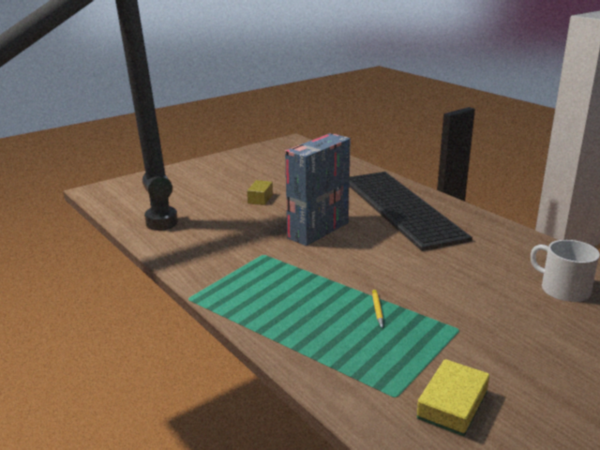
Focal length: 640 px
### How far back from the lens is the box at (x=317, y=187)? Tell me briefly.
Roughly 1.41 metres from the viewpoint.

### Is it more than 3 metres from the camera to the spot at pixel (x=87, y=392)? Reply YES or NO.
NO

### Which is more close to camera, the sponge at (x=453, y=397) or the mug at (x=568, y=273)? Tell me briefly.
The sponge is closer.

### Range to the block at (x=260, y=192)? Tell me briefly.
Maybe 1.63 metres.

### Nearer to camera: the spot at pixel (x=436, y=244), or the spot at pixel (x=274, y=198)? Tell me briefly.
the spot at pixel (x=436, y=244)

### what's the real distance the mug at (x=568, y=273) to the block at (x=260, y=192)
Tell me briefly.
It's about 0.76 metres.

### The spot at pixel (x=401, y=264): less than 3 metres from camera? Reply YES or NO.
YES

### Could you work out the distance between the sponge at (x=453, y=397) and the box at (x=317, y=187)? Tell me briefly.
Around 0.61 metres.

